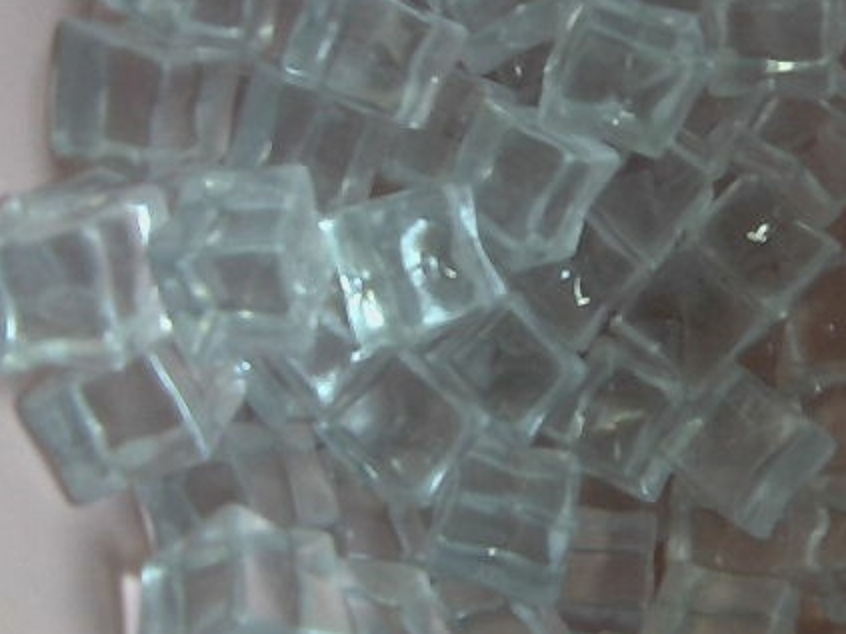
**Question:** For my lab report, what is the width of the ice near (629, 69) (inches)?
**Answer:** Width-wise, the ice near (629, 69) comes in at 1.1 in.

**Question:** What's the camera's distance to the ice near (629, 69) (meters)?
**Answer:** The depth of the ice near (629, 69) is 0.170 m.

